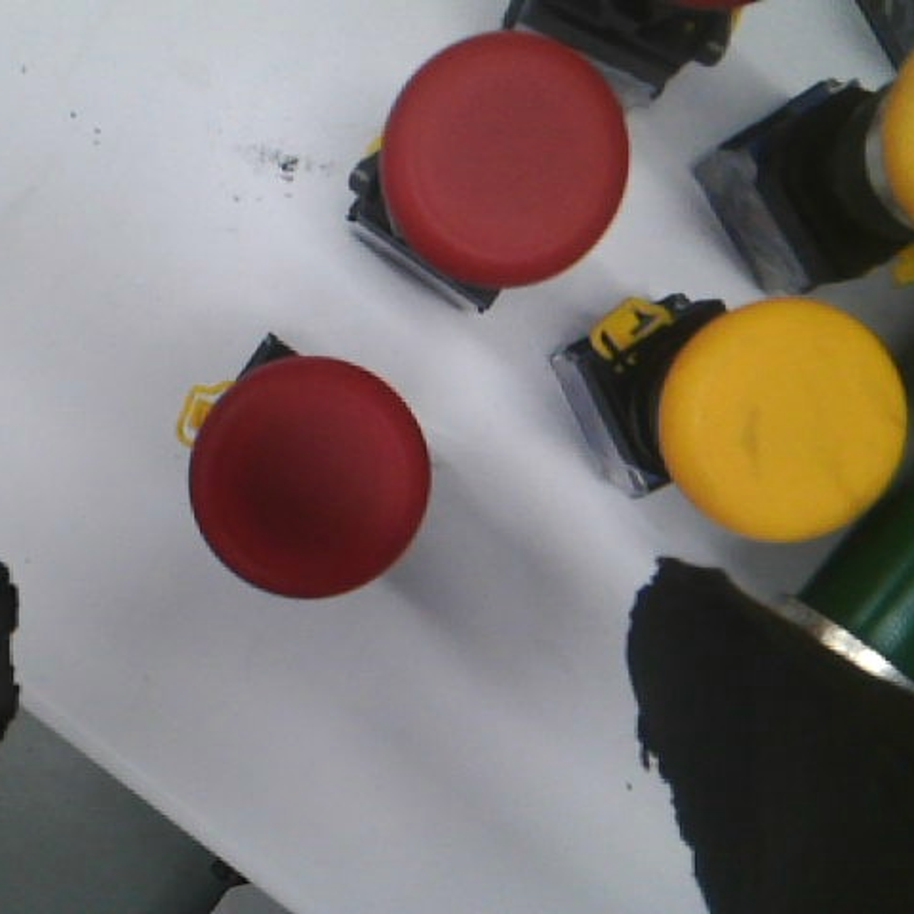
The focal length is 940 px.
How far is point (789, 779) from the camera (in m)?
0.085
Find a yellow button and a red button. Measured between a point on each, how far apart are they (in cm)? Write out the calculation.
Yellow button: at (777, 416), depth ~ 14.7 cm
Red button: at (311, 476), depth ~ 14.7 cm
Gap across the image ~ 7.3 cm
Depth gap = 14.7 - 14.7 = 0.0 cm
Straight-line distance = sqrt(gap across the image**2 + depth gap**2) = sqrt(7.3**2 + 0.0**2) = 7.3 cm
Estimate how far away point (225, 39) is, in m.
0.215
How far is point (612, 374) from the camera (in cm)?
18.7
